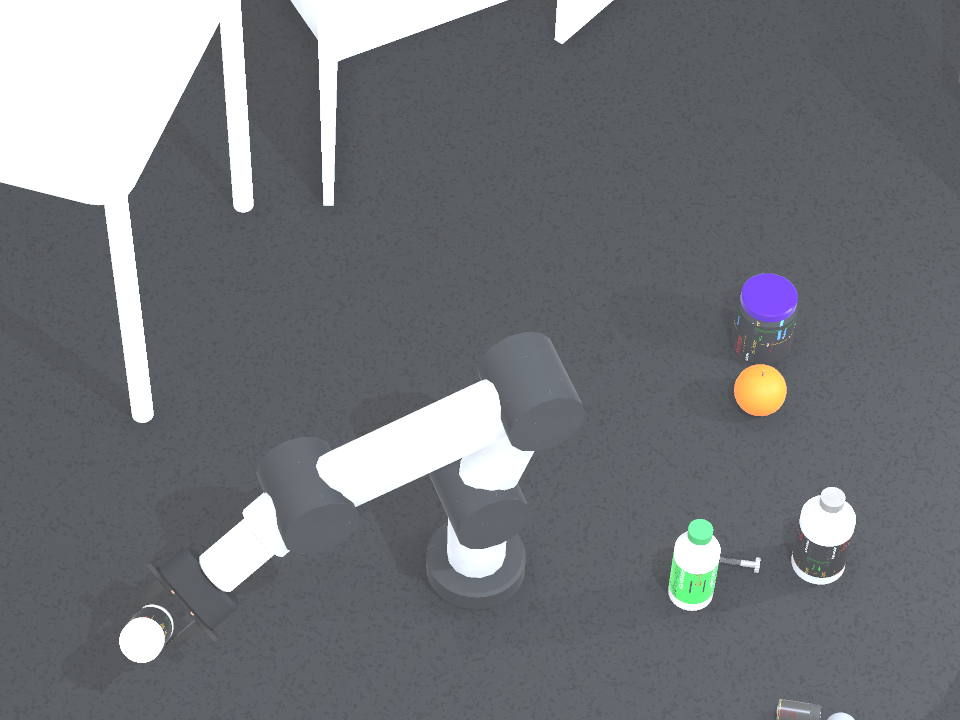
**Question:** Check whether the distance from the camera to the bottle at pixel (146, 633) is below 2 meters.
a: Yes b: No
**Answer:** b

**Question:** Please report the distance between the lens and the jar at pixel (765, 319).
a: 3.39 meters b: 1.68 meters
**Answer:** a

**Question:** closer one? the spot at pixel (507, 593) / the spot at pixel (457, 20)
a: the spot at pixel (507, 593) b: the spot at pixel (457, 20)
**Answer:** a

